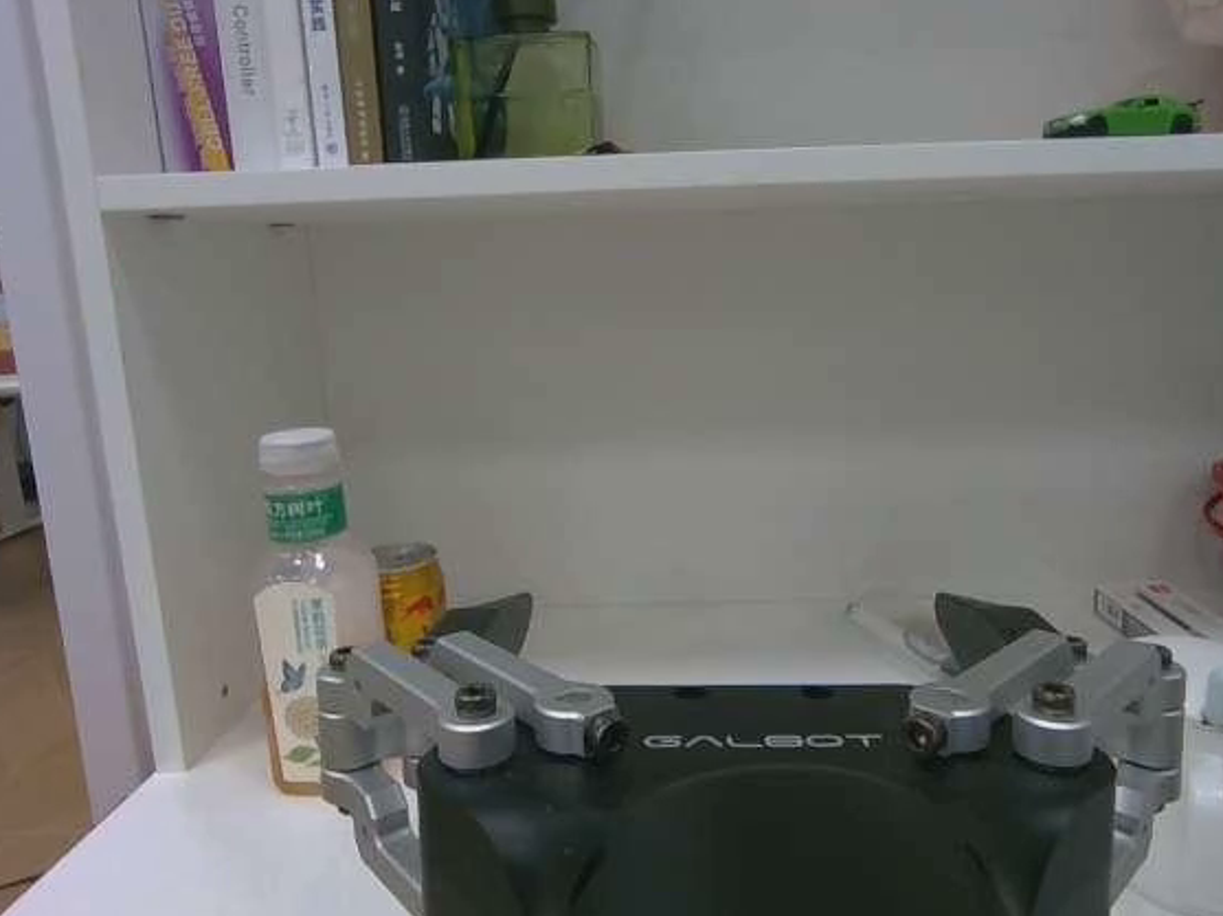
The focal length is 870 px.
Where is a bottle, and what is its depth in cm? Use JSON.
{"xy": [319, 598], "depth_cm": 46.4}
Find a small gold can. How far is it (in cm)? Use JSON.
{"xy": [411, 576], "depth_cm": 59.4}
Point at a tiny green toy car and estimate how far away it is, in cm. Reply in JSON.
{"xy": [1149, 115], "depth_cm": 45.6}
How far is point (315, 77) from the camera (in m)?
0.491
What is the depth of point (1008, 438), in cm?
70.7
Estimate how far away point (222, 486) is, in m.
0.561
